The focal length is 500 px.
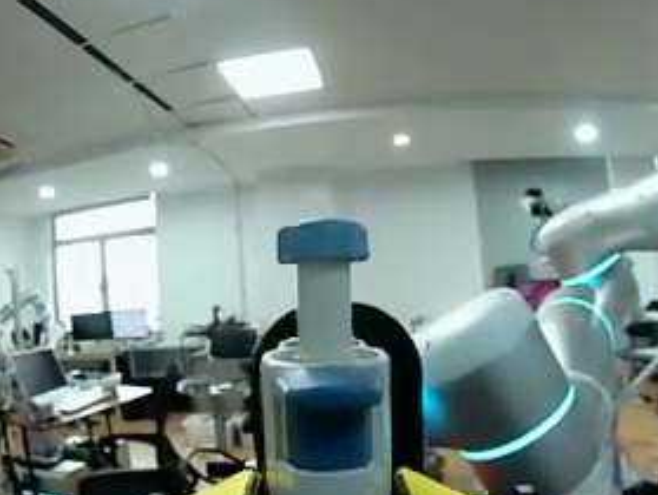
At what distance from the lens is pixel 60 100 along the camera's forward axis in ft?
9.91

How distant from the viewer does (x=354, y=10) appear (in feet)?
8.27

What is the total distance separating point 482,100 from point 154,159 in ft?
9.64

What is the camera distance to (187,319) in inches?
211.62

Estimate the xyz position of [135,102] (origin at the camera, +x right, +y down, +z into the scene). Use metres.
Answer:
(-1.392, -1.074, 3.348)

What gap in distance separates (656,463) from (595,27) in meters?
2.69

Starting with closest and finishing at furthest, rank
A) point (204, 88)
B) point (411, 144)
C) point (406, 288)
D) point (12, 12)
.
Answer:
point (12, 12) → point (204, 88) → point (411, 144) → point (406, 288)

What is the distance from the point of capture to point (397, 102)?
151.61 inches

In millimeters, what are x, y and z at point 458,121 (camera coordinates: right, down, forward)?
(1120, -1105, 4161)

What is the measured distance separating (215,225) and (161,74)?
2.66 metres

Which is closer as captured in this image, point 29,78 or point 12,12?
point 12,12

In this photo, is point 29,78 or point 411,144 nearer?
point 29,78

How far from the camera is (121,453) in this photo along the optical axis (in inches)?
96.38

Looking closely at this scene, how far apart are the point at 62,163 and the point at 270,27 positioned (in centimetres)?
258.3

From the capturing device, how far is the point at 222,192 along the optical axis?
5.53 metres

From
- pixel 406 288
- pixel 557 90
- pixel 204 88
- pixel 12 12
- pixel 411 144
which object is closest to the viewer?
pixel 12 12

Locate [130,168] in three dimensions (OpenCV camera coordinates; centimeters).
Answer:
(-191.8, -79.3, 457.8)

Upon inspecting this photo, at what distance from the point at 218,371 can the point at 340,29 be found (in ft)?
6.86

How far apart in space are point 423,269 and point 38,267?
4.68m

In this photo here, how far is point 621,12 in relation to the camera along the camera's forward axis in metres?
2.37

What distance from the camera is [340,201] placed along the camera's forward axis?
17.900 feet

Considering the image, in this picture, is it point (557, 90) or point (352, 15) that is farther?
point (557, 90)

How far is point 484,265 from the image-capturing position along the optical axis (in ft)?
17.39
